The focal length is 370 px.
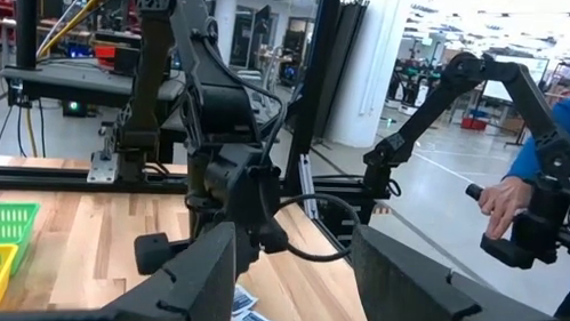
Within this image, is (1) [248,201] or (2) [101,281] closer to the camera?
(1) [248,201]

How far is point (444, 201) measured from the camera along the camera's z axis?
3147 mm

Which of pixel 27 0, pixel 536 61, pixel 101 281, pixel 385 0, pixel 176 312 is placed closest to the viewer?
pixel 176 312

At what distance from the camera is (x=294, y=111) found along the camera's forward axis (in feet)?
2.634

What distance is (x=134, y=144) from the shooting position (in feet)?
2.258

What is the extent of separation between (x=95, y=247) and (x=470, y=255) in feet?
8.054

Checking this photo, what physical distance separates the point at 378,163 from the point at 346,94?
2.946 metres

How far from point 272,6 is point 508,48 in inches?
111.13

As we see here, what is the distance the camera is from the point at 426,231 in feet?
8.503

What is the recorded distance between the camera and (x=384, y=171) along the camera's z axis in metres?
1.004

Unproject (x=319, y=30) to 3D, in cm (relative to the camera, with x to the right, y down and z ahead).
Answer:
(6.6, -25.6, 74.2)

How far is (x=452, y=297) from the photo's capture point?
0.214 feet

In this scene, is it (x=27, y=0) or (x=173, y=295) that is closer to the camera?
(x=173, y=295)

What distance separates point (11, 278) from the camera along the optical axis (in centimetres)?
42.3

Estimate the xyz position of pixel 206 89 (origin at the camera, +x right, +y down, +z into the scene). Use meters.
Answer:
(-0.074, -0.066, 0.345)

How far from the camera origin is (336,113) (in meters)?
3.939

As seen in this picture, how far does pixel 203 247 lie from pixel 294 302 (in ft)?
1.509

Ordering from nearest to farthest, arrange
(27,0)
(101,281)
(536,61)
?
1. (101,281)
2. (27,0)
3. (536,61)

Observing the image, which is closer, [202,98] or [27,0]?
[202,98]

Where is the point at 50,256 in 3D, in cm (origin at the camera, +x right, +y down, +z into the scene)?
(-31.8, 13.0, 47.7)

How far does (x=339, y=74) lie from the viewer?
3.863 metres

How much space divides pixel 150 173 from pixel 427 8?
4.809m

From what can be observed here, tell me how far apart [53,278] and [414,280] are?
501mm
